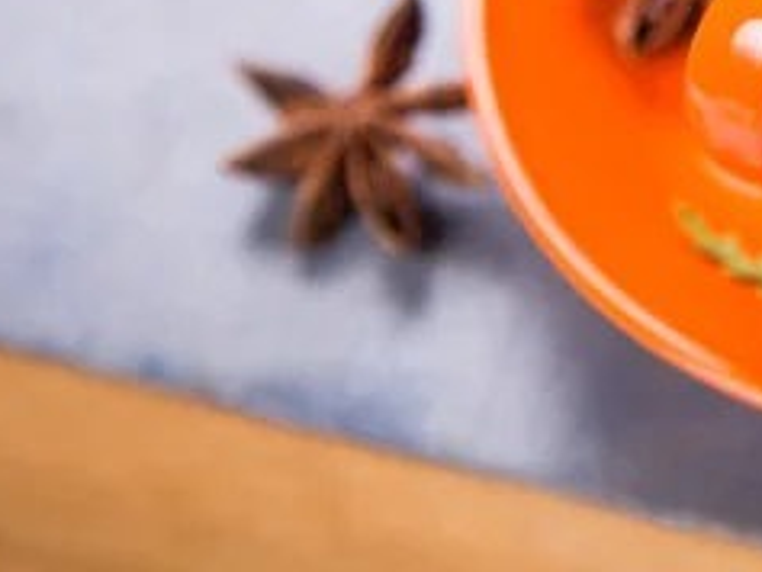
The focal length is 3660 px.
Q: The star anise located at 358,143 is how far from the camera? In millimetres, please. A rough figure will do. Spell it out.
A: four hundred twenty-five millimetres
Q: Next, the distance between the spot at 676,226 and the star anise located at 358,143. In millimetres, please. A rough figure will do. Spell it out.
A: forty-two millimetres
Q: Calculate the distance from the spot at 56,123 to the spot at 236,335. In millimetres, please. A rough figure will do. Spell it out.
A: thirty-seven millimetres
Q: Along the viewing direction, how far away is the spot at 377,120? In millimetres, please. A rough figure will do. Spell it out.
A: four hundred twenty-nine millimetres
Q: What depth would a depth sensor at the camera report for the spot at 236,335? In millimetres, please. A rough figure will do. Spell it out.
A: four hundred twenty-four millimetres
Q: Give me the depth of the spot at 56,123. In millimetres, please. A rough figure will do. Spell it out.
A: four hundred forty millimetres
